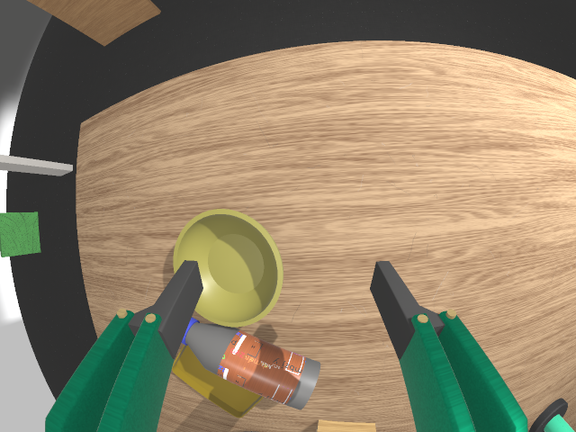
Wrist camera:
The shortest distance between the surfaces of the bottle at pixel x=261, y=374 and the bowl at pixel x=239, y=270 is 5 millimeters.
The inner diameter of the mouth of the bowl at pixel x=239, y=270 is 97 millimeters.
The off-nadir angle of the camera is 11 deg.
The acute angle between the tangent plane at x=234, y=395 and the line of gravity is 90 deg.
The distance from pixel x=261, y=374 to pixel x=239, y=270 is 99 millimeters.
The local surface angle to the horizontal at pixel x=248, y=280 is 0 deg.
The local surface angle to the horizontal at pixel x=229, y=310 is 54 deg.
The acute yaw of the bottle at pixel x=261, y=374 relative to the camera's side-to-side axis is 20 deg.
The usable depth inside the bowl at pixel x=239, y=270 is 27 millimeters.
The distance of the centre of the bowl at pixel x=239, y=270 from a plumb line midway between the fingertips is 69 millimeters.
